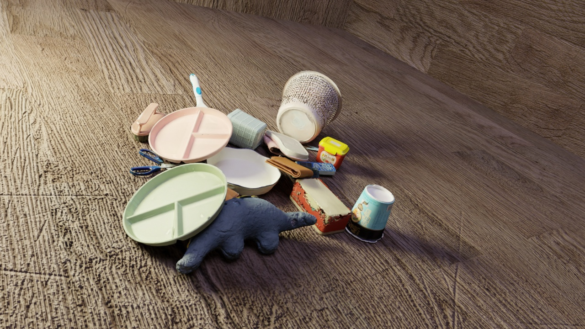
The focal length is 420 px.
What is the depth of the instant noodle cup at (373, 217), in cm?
107.5
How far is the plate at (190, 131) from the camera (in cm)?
116.1
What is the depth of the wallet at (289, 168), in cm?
115.4
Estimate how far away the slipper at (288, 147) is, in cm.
130.6
